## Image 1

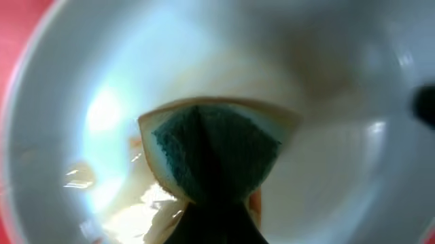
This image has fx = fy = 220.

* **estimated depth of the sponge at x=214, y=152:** 8.2 cm.
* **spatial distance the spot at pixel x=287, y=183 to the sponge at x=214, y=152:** 4.6 cm.
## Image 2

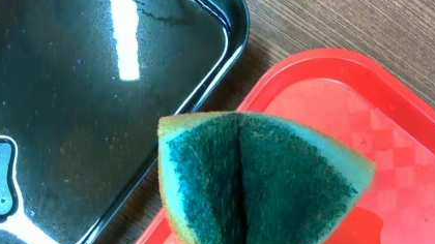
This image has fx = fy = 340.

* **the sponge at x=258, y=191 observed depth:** 7.8 cm.
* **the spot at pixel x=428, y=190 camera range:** 19.4 cm.
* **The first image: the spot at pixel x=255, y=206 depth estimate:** 10.7 cm.
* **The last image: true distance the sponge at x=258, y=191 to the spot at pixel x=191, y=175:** 1.7 cm.
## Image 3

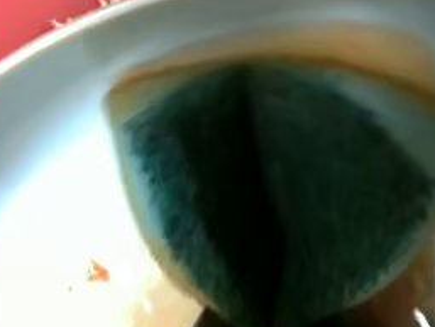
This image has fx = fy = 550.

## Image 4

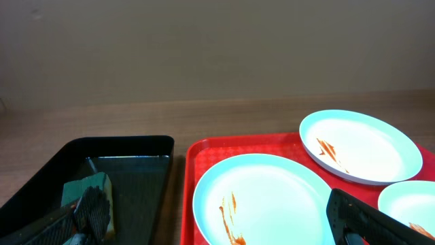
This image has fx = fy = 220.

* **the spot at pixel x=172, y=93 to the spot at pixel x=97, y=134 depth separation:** 13.1 cm.
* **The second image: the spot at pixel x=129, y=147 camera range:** 20.0 cm.
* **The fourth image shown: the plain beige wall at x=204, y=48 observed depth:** 55.3 cm.
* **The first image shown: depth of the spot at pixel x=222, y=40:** 8.5 cm.
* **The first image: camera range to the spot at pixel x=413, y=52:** 9.7 cm.
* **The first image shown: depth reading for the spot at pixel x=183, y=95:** 8.8 cm.
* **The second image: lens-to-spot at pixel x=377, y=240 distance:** 19.6 cm.
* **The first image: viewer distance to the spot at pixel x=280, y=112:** 9.8 cm.
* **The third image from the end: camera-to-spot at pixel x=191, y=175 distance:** 7.4 cm.
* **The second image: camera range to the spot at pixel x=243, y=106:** 18.5 cm.
